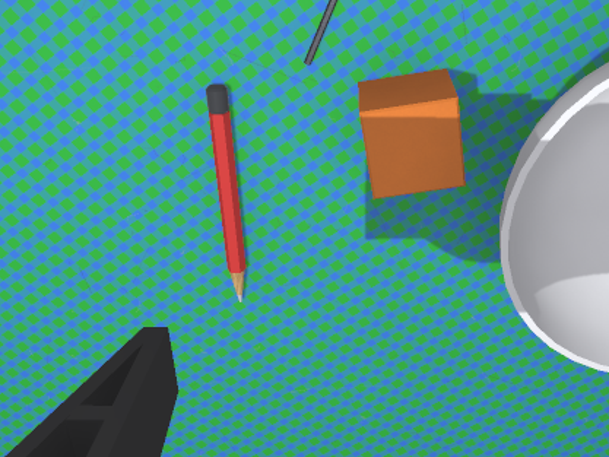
Estimate how far from the lens the surface at <421, 3> is.
(A) 37.6 inches
(B) 6.0 inches
(C) 20.4 inches
(D) 11.0 inches
=> D
the depth at the pencil @ <227, 181>?
(A) 25.6 inches
(B) 52.3 inches
(C) 12.5 inches
(D) 6.1 inches
=> C
How far is the block @ <412, 133> from where the picture was taken?
(A) 10.6 inches
(B) 7.4 inches
(C) 15.0 inches
(D) 21.3 inches
=> A
